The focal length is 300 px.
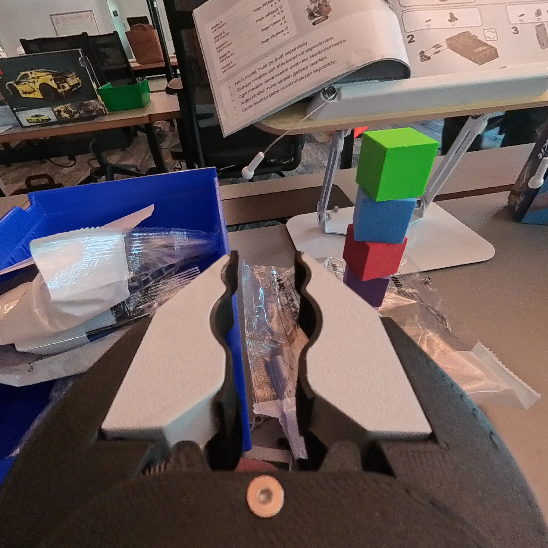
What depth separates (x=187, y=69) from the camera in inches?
44.12

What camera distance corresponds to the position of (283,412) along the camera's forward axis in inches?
7.66

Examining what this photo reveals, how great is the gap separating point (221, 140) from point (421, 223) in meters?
1.173

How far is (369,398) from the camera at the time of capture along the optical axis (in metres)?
0.068

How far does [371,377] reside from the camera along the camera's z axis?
2.89 inches

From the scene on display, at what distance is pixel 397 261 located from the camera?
0.176 m

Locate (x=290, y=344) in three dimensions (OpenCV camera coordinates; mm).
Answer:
(14, 59, 244)

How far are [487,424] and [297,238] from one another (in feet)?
1.166

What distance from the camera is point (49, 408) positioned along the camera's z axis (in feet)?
0.624

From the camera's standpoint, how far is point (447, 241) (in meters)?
0.382

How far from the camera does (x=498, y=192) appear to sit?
481 mm

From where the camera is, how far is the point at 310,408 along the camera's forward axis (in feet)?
0.228

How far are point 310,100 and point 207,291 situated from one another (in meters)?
0.230

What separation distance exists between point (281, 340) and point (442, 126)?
7.471 ft

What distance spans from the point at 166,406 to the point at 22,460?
27 millimetres

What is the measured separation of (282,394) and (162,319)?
0.143 metres

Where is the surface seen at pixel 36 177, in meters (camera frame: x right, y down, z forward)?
(-1.577, -0.630, 1.999)

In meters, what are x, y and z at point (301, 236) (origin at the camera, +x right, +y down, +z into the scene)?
(0.038, -0.048, 0.411)
